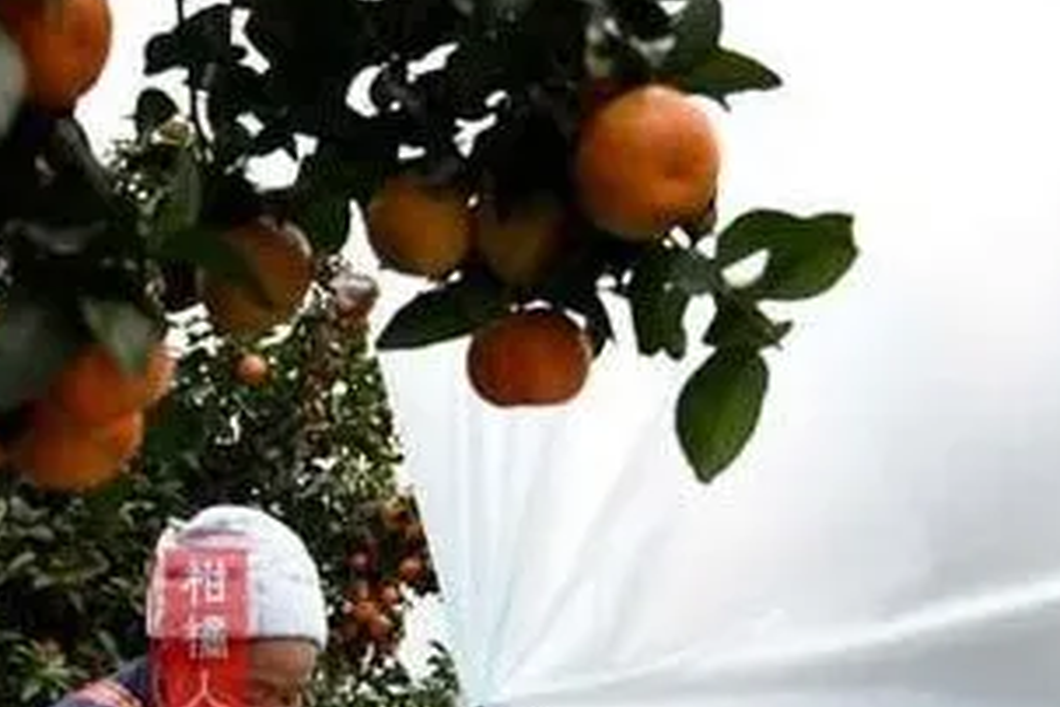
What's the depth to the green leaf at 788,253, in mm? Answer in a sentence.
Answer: The distance from the camera to the green leaf at 788,253 is 1508 mm.
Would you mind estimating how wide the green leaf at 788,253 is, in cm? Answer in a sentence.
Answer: From the image, the width of the green leaf at 788,253 is estimated at 3.9 cm.
